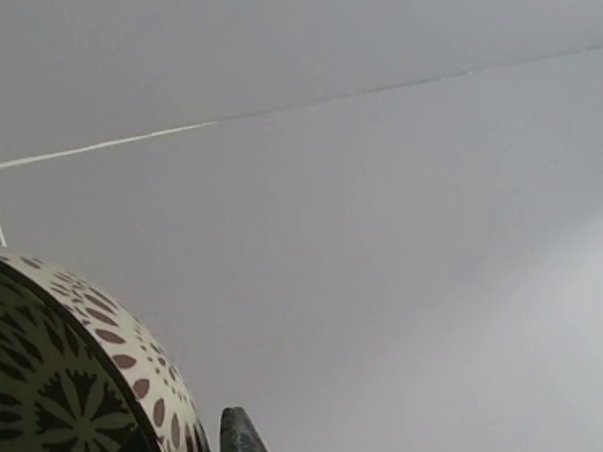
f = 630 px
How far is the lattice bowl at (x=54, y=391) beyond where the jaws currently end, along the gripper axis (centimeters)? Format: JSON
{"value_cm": 1.2}
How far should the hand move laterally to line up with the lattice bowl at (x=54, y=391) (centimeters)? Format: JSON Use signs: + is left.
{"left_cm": 3.7}
